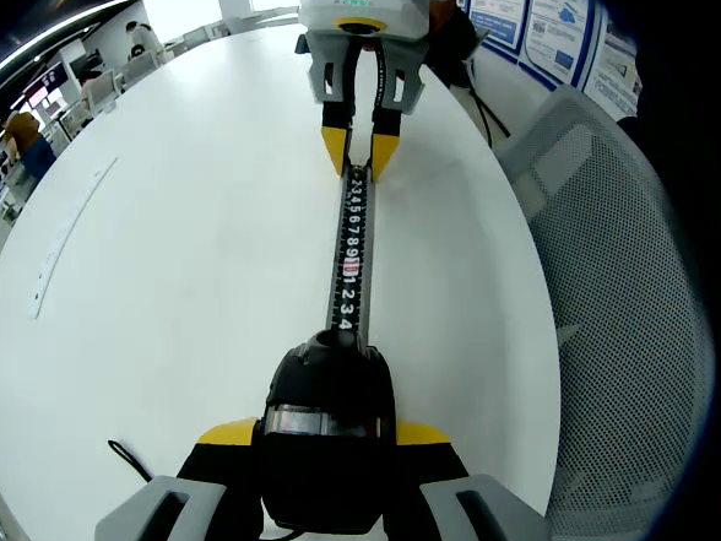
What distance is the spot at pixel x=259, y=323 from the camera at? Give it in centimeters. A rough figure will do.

The spot at pixel x=259, y=323 is at a depth of 16cm.

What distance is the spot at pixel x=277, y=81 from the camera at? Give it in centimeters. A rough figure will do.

The spot at pixel x=277, y=81 is at a depth of 36cm.

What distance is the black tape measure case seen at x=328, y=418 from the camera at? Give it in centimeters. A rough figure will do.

The black tape measure case seen at x=328, y=418 is at a depth of 6cm.

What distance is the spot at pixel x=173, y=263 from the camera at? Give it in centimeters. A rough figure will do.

The spot at pixel x=173, y=263 is at a depth of 17cm.

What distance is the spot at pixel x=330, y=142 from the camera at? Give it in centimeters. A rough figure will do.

The spot at pixel x=330, y=142 is at a depth of 20cm.

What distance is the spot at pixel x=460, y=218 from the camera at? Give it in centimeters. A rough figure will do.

The spot at pixel x=460, y=218 is at a depth of 21cm.

